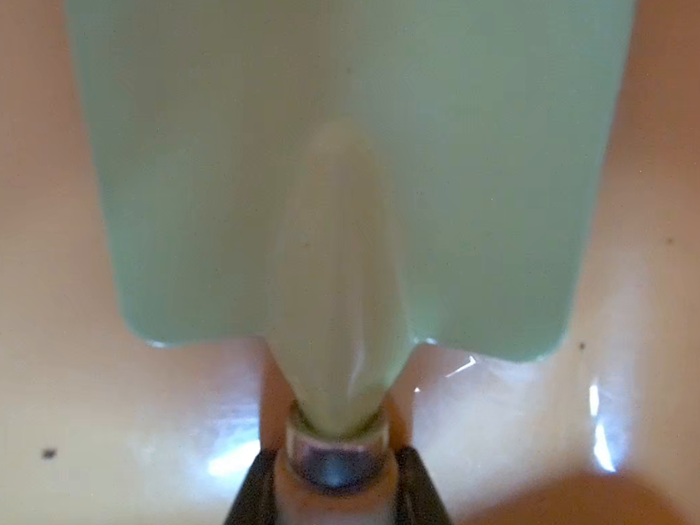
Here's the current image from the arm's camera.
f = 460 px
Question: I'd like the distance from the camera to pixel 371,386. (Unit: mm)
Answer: 82

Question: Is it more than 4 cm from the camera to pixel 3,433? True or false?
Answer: True

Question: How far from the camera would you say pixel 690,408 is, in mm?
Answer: 95

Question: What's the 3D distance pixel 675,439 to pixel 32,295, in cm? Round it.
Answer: 13

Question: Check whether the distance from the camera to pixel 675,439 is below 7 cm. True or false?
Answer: False

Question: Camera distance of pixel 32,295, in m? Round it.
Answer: 0.08

